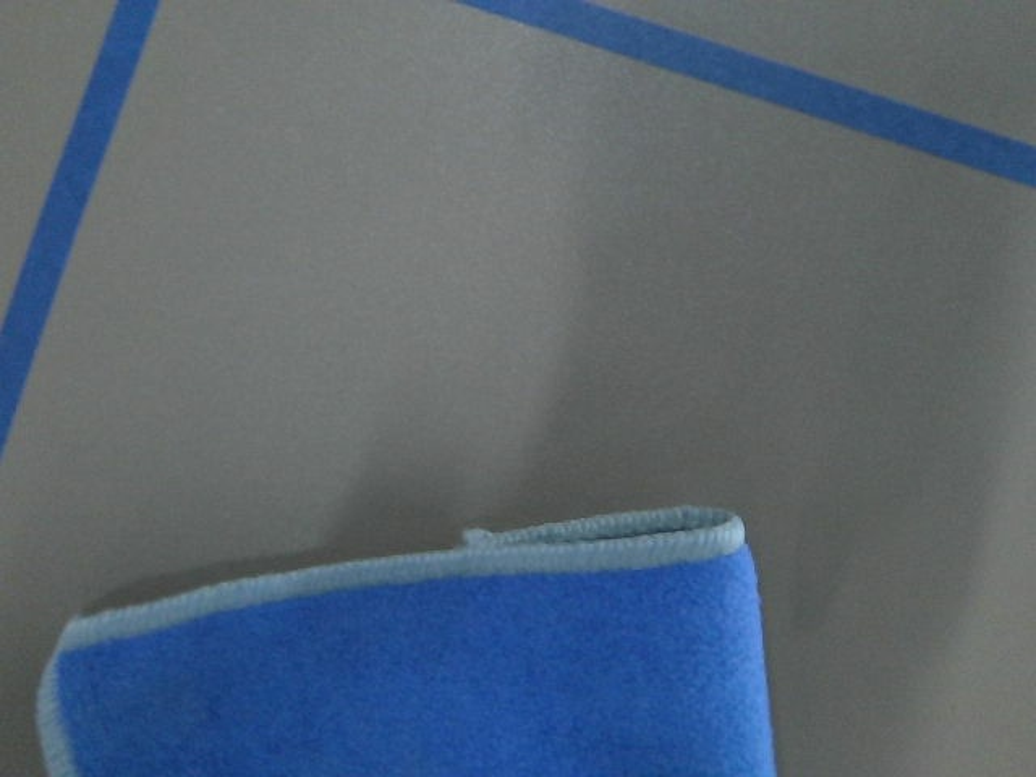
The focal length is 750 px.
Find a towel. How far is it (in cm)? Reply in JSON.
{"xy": [588, 646], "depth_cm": 16.2}
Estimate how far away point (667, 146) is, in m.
0.187
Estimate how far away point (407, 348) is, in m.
0.185
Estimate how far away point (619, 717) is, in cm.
16.1
